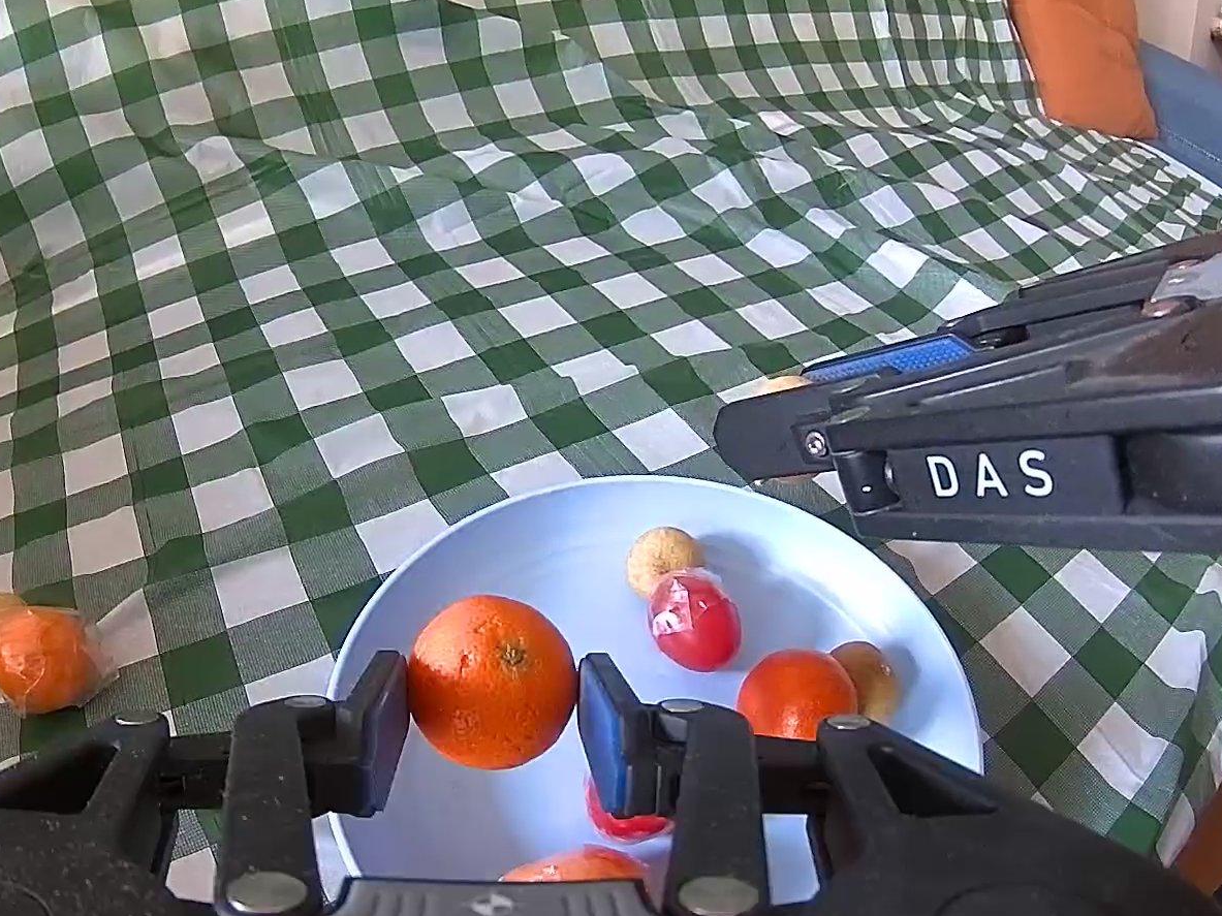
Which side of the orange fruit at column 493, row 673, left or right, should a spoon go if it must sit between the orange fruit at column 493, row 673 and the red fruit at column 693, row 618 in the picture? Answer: right
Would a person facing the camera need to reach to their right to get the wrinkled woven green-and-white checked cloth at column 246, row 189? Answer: yes
